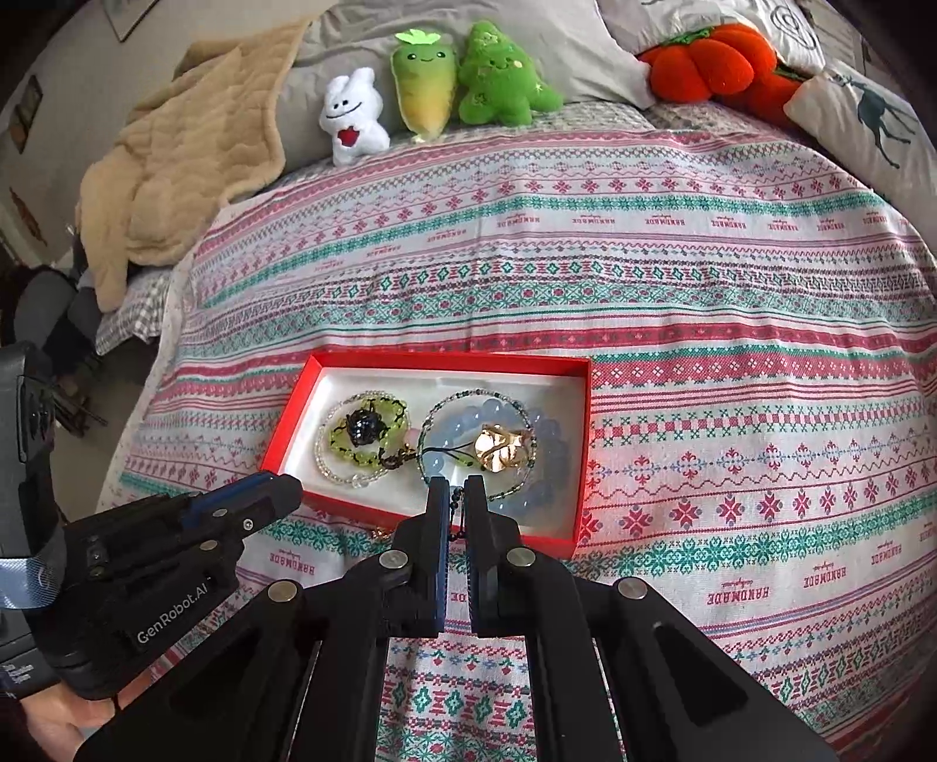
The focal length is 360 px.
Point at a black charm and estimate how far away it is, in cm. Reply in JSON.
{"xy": [366, 427], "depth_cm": 20.1}
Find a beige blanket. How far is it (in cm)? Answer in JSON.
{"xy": [199, 144], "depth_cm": 55.1}
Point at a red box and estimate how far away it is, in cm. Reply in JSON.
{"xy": [382, 361], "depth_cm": 22.3}
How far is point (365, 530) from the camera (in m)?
0.215
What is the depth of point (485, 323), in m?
0.264
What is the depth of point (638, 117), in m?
0.428
